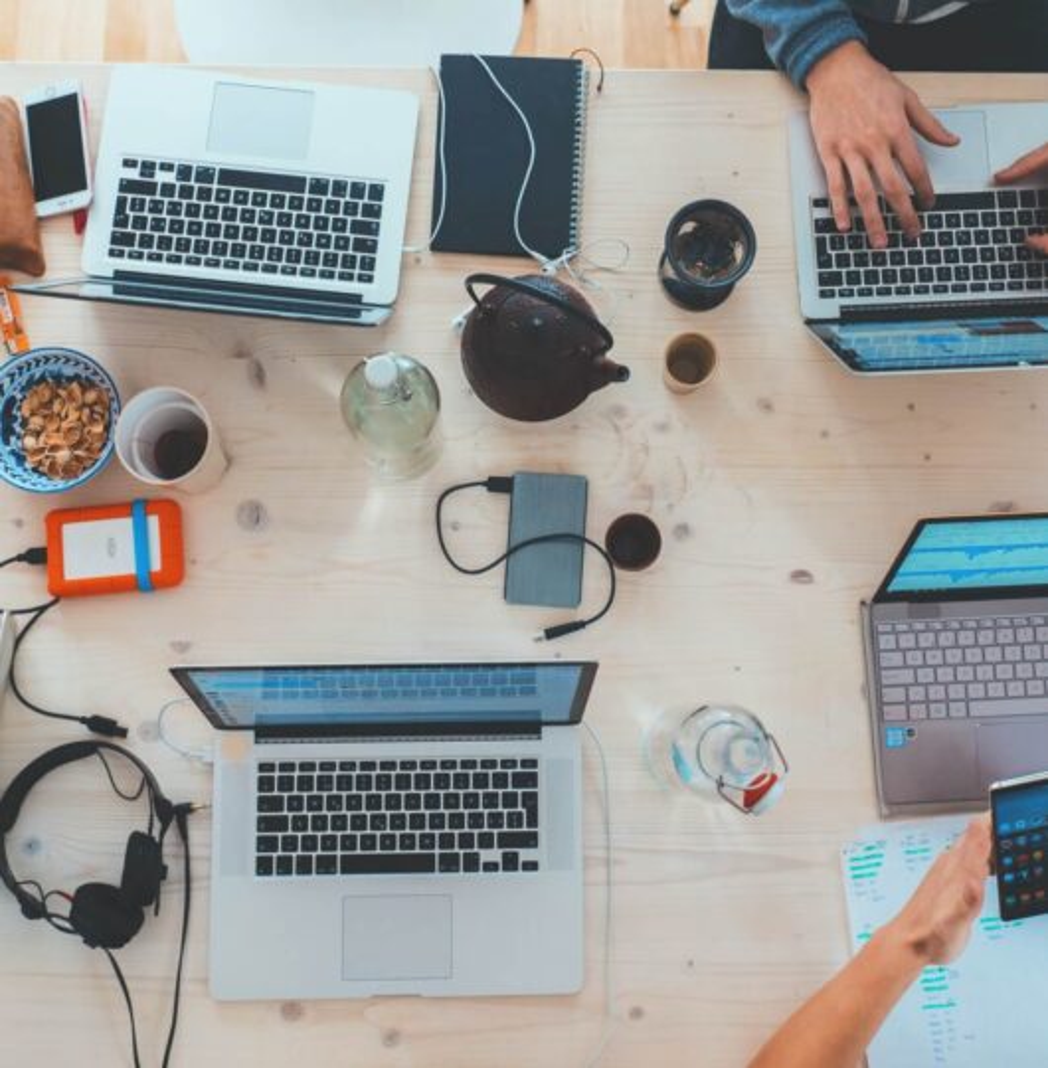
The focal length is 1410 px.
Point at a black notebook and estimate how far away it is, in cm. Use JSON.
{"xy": [509, 155], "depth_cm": 146.9}
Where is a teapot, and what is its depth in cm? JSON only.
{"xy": [534, 347], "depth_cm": 128.1}
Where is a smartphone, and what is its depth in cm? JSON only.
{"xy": [58, 147], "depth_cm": 144.1}
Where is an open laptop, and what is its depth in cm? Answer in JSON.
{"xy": [394, 829], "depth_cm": 136.9}
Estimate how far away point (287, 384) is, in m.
1.450
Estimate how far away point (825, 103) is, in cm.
146.5
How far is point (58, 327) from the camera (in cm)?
145.3
